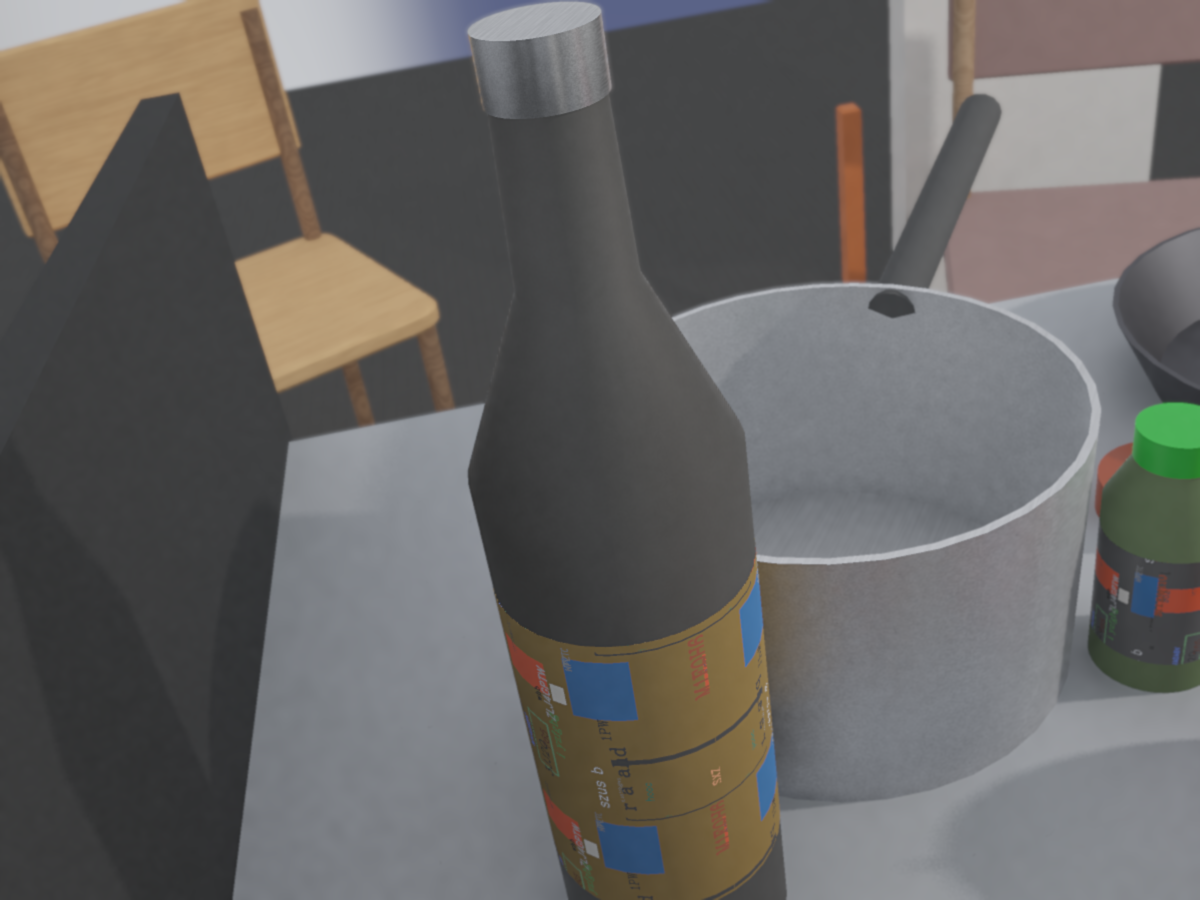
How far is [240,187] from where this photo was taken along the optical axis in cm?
368.5

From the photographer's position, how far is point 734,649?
34.2 centimetres

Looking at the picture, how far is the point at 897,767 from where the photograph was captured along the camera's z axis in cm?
44.9

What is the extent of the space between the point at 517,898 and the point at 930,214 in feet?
1.16

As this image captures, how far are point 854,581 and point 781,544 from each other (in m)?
0.19

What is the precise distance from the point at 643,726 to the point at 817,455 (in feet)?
0.95

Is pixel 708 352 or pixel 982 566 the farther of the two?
pixel 708 352

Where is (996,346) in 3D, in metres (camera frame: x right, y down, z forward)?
(0.167, -0.044, 0.525)

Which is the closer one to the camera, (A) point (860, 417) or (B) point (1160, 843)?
(B) point (1160, 843)

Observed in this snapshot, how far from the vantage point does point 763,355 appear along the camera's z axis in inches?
22.62

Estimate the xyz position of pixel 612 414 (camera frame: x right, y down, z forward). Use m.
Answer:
(0.003, -0.009, 0.300)

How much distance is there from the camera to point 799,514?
0.60 meters

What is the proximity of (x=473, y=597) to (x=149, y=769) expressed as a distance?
209 millimetres

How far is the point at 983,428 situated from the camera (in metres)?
0.55

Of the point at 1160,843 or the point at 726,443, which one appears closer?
the point at 726,443

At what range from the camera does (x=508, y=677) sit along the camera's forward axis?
1.776 feet

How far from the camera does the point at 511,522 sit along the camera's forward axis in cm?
31.4
